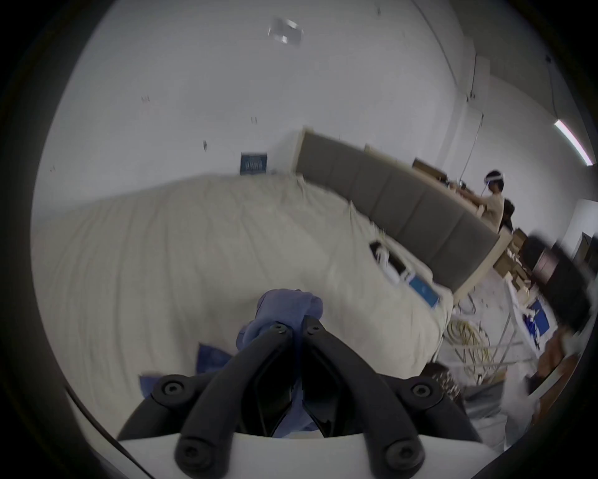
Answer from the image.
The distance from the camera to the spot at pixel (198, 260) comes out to 0.414 m.
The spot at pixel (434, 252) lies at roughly 0.522 m from the camera.
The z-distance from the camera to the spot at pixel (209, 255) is 0.437 m.
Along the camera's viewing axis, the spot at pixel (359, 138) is 1.409 m out.
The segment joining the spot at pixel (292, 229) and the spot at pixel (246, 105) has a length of 0.775 m.
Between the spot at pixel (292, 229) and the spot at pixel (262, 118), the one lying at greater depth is the spot at pixel (262, 118).
